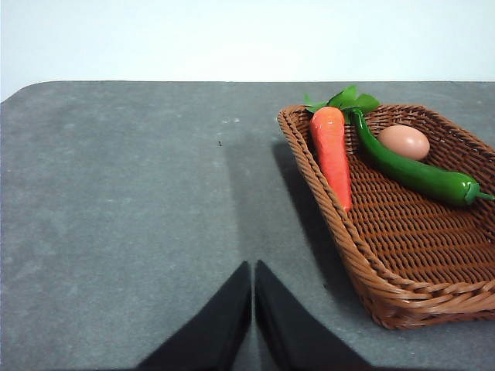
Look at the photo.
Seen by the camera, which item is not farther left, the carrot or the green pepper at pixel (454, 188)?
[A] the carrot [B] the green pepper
[B] the green pepper
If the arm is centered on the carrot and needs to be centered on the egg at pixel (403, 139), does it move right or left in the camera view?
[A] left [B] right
[B] right
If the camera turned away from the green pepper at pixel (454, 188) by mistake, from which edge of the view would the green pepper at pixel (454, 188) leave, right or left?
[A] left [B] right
[B] right
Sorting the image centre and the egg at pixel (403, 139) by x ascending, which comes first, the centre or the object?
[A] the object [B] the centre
[B] the centre
